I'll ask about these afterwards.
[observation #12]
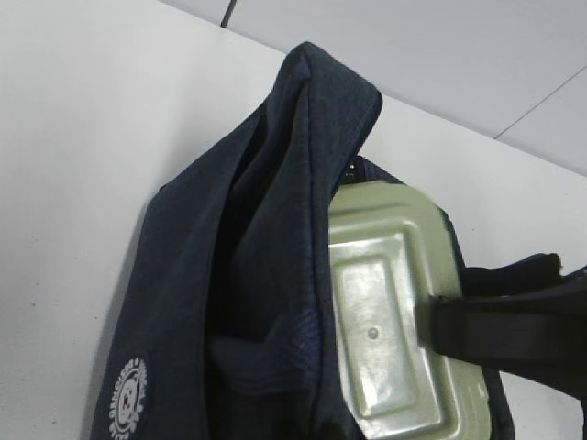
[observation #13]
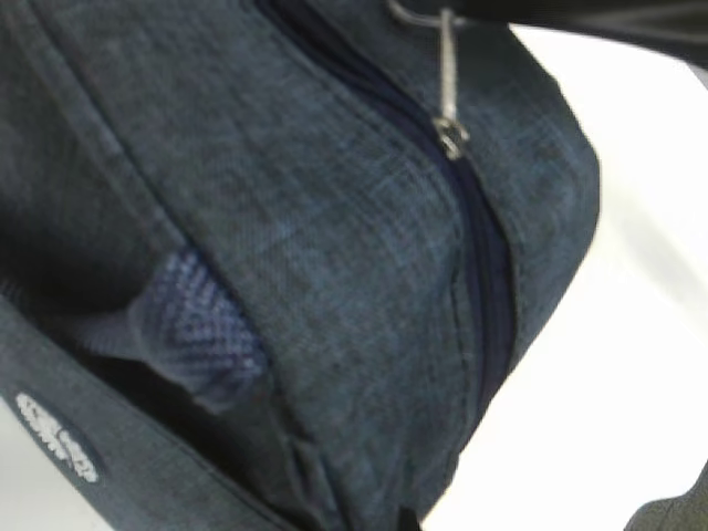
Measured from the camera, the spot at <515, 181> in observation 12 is 21 in away.
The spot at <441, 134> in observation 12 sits 21 in from the camera.
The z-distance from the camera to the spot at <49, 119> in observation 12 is 14 in.
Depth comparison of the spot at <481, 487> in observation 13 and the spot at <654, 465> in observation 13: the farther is the spot at <654, 465> in observation 13.
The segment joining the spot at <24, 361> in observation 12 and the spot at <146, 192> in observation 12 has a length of 5 in.
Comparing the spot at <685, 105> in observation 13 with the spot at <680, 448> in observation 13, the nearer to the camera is the spot at <680, 448> in observation 13.
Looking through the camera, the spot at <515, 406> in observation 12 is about 15 in away.
